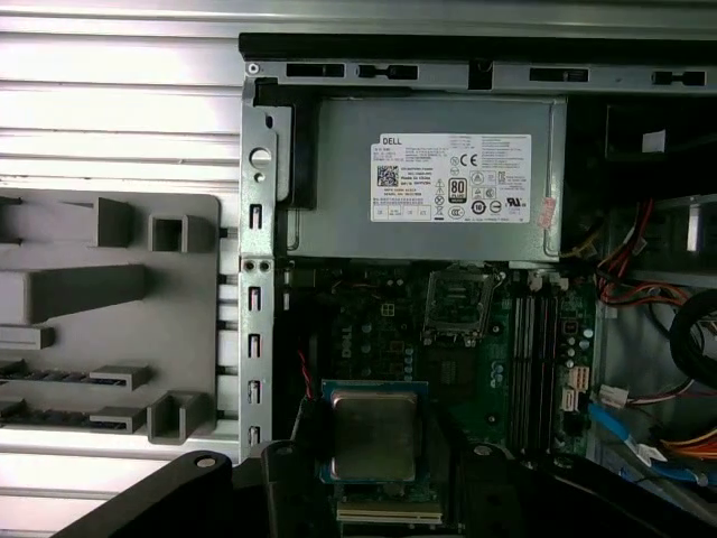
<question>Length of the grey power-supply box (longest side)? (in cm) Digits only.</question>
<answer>11.9</answer>
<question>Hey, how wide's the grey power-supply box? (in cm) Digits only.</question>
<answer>7.9</answer>
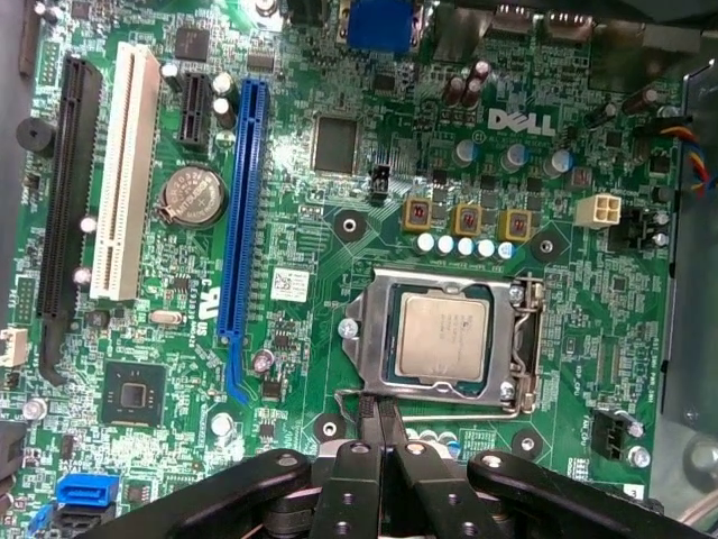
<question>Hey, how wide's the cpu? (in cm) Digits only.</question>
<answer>3.2</answer>
